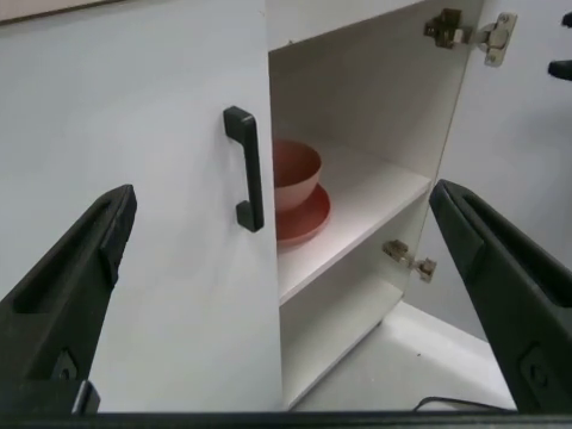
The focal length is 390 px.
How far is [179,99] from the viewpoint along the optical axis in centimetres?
23.5

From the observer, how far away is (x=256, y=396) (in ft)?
1.618

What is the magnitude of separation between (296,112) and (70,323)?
0.777m

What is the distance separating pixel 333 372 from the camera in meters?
0.833

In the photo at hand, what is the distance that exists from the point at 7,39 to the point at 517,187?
2.130 ft

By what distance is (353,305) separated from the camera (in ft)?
2.694

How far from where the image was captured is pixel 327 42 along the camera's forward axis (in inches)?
27.10

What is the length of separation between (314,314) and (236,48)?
24.85 inches

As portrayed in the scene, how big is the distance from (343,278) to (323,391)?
23.7 centimetres

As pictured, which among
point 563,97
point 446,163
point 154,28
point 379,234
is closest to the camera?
point 154,28

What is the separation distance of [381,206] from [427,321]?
1.496ft

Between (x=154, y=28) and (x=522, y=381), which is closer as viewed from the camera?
(x=522, y=381)

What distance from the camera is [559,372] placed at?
0.078m

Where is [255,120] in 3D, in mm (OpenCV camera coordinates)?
(-21, -65, 273)

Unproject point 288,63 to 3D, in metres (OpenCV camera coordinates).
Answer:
(0.005, -0.293, 0.770)

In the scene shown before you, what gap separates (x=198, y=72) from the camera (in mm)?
238

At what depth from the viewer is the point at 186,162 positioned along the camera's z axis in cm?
25.9

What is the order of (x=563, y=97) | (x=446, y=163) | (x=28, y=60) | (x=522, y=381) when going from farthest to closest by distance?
1. (x=446, y=163)
2. (x=563, y=97)
3. (x=28, y=60)
4. (x=522, y=381)

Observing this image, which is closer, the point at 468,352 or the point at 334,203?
the point at 334,203

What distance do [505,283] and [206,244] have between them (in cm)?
23.6

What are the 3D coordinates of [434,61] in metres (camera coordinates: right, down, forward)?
(0.214, -0.222, 0.586)

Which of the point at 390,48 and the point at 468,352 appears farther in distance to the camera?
the point at 468,352

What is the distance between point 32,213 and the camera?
0.193 meters
